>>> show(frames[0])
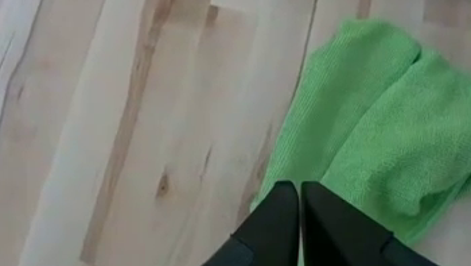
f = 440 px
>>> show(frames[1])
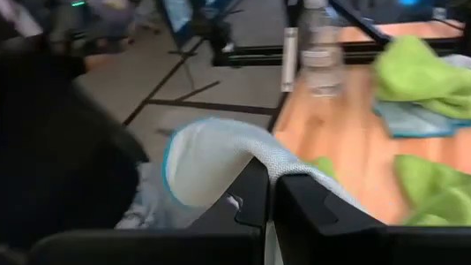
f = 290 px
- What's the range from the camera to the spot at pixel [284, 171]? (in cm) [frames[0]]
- 29.8 cm.
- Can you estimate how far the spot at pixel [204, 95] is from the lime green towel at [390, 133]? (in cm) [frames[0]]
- Approximately 14.6 cm.
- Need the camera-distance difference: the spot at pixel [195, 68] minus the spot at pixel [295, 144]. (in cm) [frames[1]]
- Close to 227.6 cm.
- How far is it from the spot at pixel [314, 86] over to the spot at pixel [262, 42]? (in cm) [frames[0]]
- Close to 6.8 cm.
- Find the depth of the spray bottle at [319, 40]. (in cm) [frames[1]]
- Its depth is about 54.6 cm.
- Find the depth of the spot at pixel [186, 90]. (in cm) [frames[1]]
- It's about 258.6 cm away.
